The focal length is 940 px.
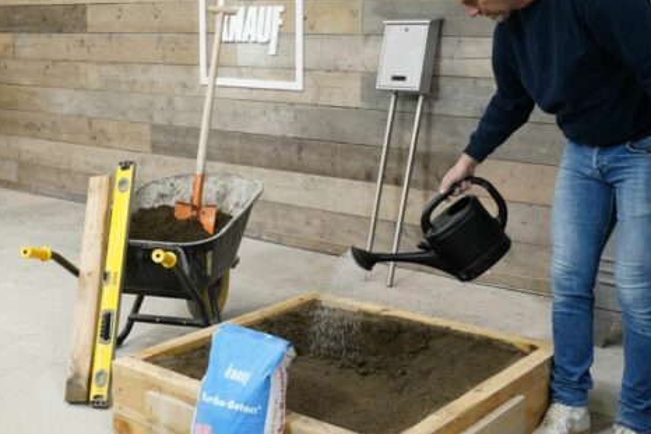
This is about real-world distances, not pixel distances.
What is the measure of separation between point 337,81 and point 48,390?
88.9 inches

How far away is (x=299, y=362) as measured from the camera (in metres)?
3.04

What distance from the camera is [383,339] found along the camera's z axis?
10.4ft

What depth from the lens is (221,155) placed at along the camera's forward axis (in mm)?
5273

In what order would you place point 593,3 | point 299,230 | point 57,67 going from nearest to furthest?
point 593,3, point 299,230, point 57,67

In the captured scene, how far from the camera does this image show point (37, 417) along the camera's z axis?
9.55ft

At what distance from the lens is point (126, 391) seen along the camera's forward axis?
8.93 feet

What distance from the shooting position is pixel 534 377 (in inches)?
109

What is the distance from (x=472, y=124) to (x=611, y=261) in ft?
3.44

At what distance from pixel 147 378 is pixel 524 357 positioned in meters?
1.12

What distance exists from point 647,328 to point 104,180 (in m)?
1.69

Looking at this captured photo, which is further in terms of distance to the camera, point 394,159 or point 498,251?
point 394,159

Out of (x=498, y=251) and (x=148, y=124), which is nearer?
(x=498, y=251)

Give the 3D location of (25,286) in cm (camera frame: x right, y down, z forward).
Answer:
(-138, 33, 425)

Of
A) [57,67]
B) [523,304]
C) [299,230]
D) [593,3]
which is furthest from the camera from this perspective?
[57,67]

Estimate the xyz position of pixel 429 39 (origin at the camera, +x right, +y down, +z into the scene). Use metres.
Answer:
(0.47, -0.80, 4.22)

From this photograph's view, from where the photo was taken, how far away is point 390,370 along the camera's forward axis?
2.98 metres

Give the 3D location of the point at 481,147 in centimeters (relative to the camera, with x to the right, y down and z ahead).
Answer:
(47, -21, 290)

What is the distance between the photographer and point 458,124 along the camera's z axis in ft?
14.2

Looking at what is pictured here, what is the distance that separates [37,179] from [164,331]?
3165mm

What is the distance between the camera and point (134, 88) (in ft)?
18.7

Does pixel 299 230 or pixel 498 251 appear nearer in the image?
pixel 498 251

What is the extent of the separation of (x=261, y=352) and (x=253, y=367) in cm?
5
